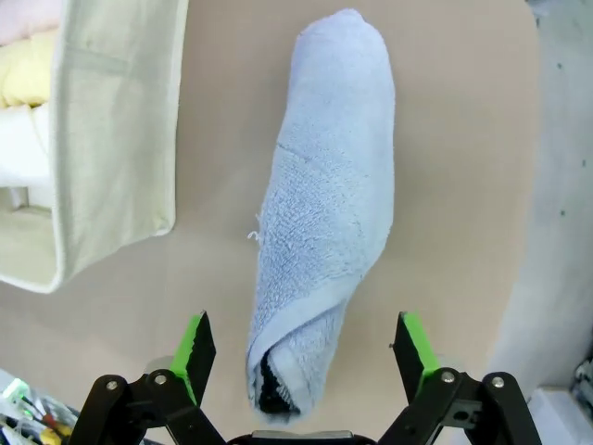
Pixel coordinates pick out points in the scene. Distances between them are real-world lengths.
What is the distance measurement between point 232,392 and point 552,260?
141.4 centimetres

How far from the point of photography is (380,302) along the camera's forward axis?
301 millimetres

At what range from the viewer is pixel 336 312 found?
4.79 inches

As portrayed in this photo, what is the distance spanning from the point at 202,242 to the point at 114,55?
0.182 m

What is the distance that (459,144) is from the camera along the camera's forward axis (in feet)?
0.839

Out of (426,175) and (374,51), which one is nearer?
(374,51)

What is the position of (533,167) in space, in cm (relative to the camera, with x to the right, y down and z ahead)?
(21.6, -5.9, 25.0)

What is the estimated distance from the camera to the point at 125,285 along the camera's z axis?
32.8cm

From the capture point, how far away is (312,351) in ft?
0.371

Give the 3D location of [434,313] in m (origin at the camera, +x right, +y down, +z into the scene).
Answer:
(0.131, 0.078, 0.298)

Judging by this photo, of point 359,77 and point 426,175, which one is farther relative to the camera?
point 426,175

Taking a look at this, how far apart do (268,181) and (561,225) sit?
4.597ft

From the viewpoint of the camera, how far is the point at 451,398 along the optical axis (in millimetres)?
86

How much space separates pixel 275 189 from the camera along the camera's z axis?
0.149 m

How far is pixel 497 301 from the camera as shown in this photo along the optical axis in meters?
0.289

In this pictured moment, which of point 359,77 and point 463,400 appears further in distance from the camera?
point 359,77

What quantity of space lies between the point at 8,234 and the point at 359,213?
313mm
